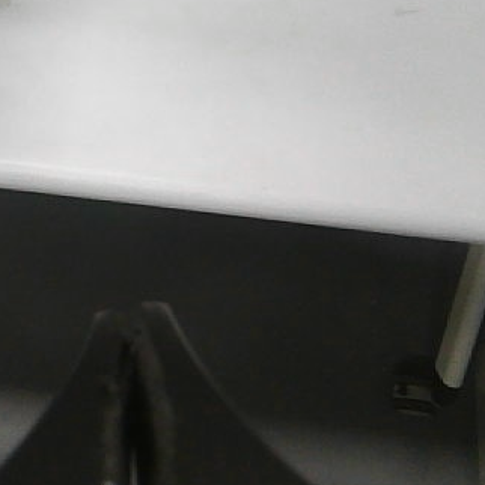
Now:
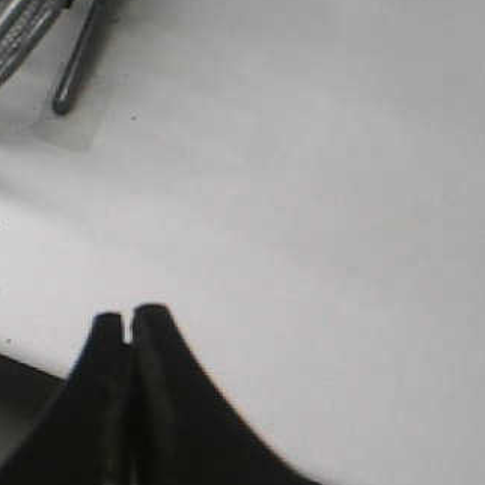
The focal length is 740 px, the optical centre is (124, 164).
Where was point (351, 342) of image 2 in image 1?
[273, 94]
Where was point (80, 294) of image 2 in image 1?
[31, 115]
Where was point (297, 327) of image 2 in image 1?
[223, 95]
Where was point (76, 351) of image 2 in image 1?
[38, 160]
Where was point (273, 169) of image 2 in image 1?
out of view
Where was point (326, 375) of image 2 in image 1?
[258, 125]
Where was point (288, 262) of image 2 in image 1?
[202, 48]
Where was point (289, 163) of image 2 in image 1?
out of view
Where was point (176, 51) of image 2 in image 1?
out of view
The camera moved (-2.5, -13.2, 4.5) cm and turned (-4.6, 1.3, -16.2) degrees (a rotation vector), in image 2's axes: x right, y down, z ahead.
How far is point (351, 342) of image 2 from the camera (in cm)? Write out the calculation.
Match in image 1: (273, 94)
Lens distortion: small
Corrected for the turn = (273, 94) rotated by (4.6, -1.3, 16.2) degrees = (279, 77)
Shift in y = 77 - 342 = -265 px
Pixels from centre = 77 - 164 = -87 px
Depth = (focal length · move down - pixels from centre · move ahead) / shift = (740 · (-13.2) - (-87) · 4.5) / (-265) = (-9768 - (-391.5)) / (-265) = -9376.5 / (-265) = 35.4 cm
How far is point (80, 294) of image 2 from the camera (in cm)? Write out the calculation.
Match in image 1: (31, 115)
Lens distortion: small
Corrected for the turn = (31, 115) rotated by (4.6, -1.3, 16.2) degrees = (39, 29)
Shift in y = 29 - 294 = -265 px
Pixels from centre = 29 - 164 = -135 px
Depth = (focal length · move down - pixels from centre · move ahead) / shift = (740 · (-13.2) - (-135) · 4.5) / (-265) = (-9768 - (-607.5)) / (-265) = -9160.5 / (-265) = 34.6 cm
